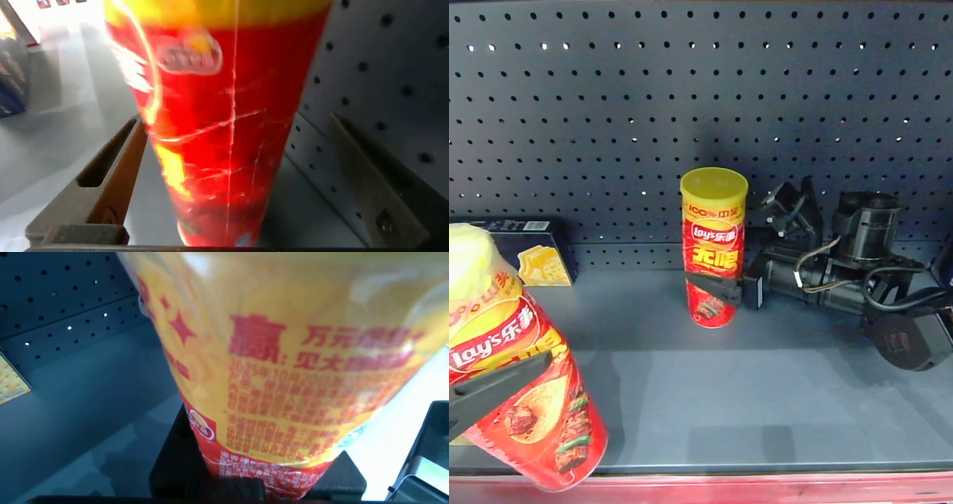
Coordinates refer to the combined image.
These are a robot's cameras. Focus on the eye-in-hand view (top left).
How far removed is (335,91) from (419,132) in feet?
0.179

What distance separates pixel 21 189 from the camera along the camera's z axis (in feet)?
0.749

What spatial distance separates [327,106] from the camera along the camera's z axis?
170 mm

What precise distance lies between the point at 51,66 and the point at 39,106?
9.5 centimetres

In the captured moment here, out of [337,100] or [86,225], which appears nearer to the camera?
[86,225]

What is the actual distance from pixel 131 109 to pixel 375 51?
0.879 ft

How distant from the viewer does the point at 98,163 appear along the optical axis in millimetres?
85

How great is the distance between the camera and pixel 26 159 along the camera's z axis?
0.254 meters

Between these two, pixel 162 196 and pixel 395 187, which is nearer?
pixel 395 187

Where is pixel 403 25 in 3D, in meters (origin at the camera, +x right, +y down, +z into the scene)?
(0.086, -0.047, 0.109)

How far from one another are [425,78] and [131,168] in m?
0.141

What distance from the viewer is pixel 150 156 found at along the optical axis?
25.0 centimetres

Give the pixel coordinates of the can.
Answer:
(224, 120)

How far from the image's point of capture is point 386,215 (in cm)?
7.7

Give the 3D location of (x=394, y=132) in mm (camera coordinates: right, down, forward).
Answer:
(98, 5, 130)

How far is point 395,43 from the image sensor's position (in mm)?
114

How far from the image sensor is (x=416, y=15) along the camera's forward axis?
103mm

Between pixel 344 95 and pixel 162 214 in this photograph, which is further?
pixel 162 214
